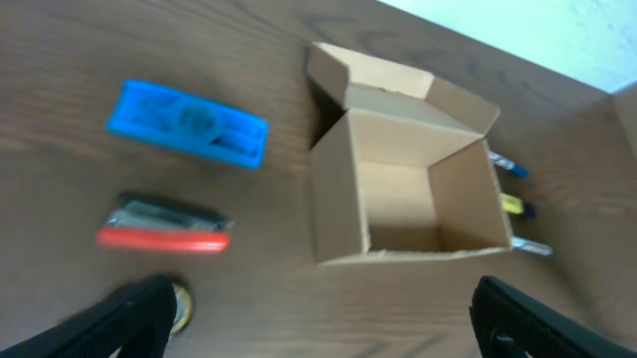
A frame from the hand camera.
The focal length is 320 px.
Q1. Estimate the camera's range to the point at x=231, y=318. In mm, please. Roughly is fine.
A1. 293

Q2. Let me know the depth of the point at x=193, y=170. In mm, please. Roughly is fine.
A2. 324

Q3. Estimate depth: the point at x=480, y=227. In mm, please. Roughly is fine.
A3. 376

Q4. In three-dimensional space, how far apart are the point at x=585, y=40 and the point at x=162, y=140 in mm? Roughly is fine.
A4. 850

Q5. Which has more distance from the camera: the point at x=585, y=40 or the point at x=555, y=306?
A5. point at x=585, y=40

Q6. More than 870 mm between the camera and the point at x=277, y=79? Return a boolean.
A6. False

